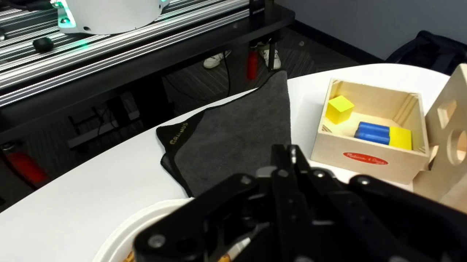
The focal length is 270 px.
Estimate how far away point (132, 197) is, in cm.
36.4
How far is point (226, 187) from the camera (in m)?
0.115
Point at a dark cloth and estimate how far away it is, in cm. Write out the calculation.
Location: (217, 144)
Edge pixels: (165, 169), (289, 112)
Span in the image = √((289 − 165)² + (169 − 112)²) = 136 px
Actual span ≈ 21.7 cm
Distance from the camera = focal length × actual span ÷ span in the image = 270 × 21.7 ÷ 136 = 43.1 cm
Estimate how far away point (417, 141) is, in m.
0.356
